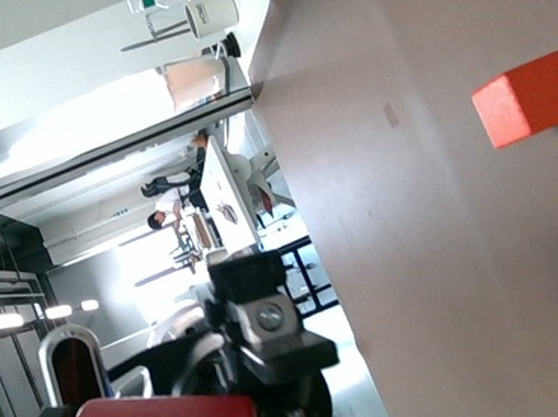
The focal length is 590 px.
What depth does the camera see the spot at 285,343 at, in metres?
0.188

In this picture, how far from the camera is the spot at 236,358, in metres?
0.200

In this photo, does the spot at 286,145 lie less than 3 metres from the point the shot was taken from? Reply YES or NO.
YES

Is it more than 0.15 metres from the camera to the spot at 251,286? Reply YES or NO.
YES

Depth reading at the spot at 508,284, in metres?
0.656

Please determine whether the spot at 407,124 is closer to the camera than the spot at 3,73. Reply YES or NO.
YES

